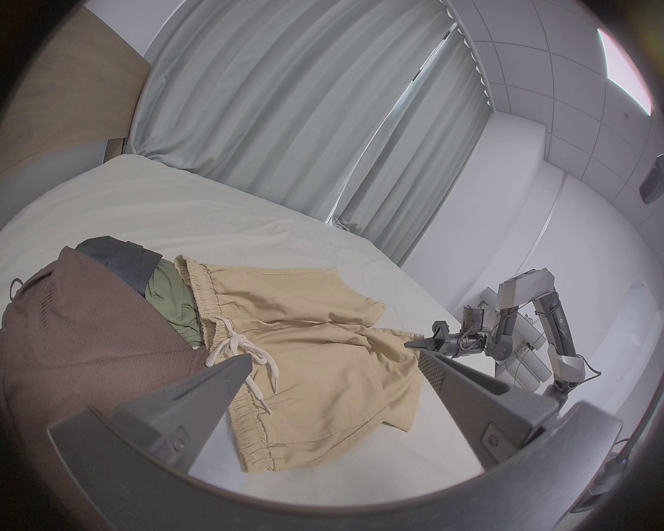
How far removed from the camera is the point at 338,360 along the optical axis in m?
0.294

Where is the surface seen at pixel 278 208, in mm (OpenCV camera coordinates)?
(-319, -344, 1025)

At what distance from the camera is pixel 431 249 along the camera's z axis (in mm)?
2095

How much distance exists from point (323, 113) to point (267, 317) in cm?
121.4

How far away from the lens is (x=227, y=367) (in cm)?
6.6

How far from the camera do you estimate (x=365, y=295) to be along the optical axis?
606 millimetres

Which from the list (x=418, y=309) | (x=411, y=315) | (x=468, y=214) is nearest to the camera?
(x=411, y=315)

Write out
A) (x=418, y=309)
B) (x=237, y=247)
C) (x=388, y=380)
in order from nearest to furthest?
(x=388, y=380) < (x=237, y=247) < (x=418, y=309)

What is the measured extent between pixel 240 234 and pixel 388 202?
1.513 meters

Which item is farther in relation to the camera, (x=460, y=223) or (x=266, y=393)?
(x=460, y=223)

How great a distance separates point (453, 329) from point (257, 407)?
987mm

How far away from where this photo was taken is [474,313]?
1.119 ft

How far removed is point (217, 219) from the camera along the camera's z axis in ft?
1.632

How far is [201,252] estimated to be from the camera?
0.337m

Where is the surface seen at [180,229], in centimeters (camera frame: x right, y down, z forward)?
(-36.9, -9.0, 35.2)

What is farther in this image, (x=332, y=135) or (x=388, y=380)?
(x=332, y=135)

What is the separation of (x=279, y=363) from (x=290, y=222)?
0.768 metres

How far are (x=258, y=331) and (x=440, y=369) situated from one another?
0.790 ft

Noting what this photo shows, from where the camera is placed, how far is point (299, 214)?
118.9cm

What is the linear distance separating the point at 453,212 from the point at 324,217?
65.98 inches

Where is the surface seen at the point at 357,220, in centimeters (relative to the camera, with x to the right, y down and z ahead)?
(22.9, -40.9, 156.3)

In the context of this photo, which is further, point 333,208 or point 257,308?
point 333,208

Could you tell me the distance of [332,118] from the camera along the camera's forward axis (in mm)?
945
